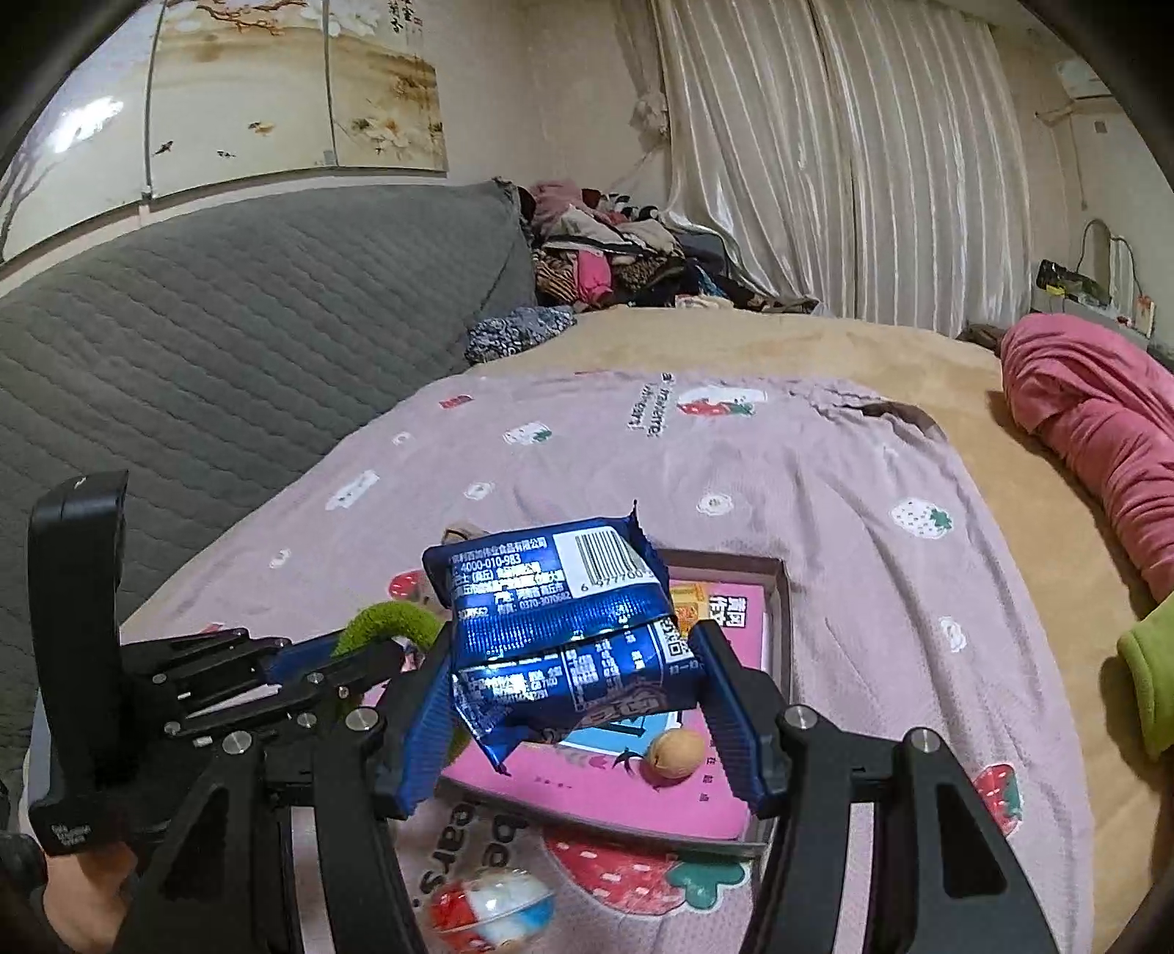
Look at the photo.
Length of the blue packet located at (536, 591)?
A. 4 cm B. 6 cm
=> B
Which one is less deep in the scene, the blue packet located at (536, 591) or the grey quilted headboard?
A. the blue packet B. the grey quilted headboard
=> A
